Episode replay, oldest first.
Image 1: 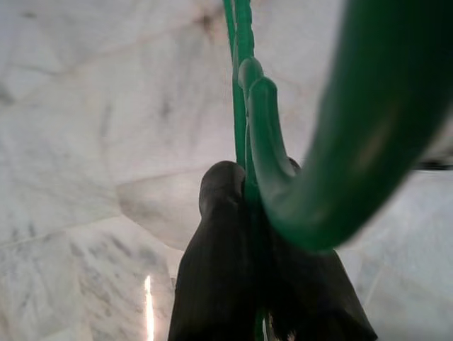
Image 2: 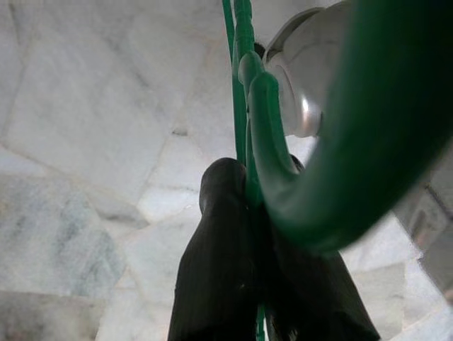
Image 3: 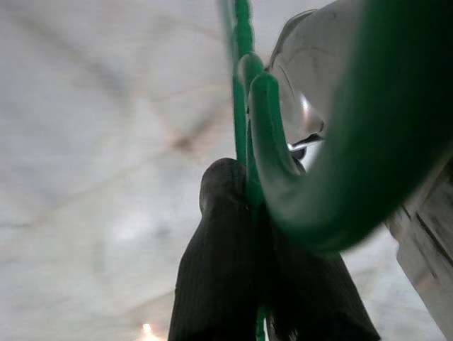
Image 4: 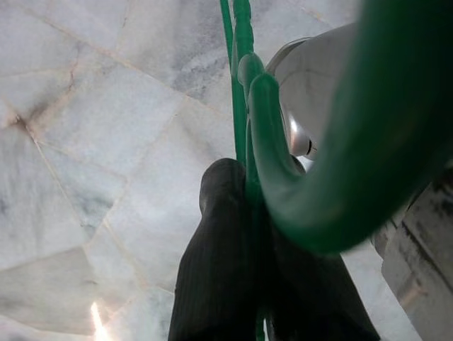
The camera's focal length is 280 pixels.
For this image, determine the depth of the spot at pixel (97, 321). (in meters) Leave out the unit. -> 0.799
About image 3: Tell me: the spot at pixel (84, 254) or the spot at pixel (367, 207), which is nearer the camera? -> spot at pixel (367, 207)
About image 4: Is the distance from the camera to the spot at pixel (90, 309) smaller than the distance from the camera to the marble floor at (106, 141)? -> Nope
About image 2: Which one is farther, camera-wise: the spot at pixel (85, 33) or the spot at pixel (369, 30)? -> spot at pixel (85, 33)
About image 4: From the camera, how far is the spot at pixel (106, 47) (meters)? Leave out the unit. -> 0.572
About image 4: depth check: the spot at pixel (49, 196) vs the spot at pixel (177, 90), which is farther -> spot at pixel (49, 196)
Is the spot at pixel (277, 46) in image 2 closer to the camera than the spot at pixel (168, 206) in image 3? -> Yep
